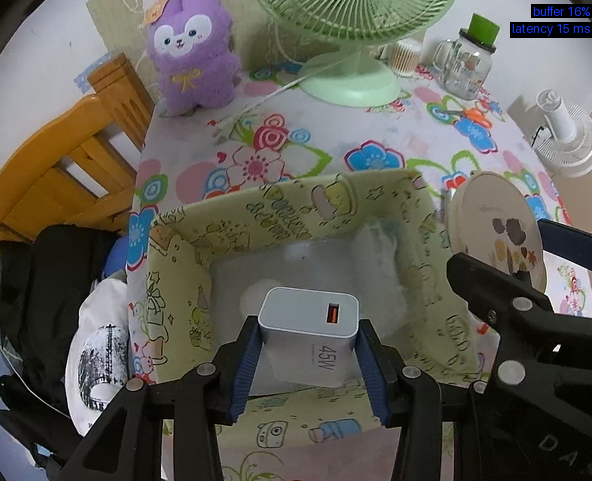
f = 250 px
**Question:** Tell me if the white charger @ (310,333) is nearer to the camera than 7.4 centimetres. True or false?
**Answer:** false

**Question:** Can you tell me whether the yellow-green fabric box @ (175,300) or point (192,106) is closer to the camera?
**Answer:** I'd say the yellow-green fabric box @ (175,300).

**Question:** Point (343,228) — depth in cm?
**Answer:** Its depth is about 21.0 centimetres.

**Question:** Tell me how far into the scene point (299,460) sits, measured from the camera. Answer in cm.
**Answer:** Looks like 16.6 centimetres.

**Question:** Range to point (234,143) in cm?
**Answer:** 30.8 centimetres, roughly.

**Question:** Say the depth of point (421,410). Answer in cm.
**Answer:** I'd say 5.0 centimetres.

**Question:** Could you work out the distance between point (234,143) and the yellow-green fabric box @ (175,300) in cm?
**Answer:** Looks like 22.9 centimetres.

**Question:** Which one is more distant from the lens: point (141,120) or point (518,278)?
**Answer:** Point (141,120) is further.

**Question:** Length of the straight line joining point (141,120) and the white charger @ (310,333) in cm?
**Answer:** approx 48.6 centimetres

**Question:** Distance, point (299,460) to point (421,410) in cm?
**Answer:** 20.2 centimetres

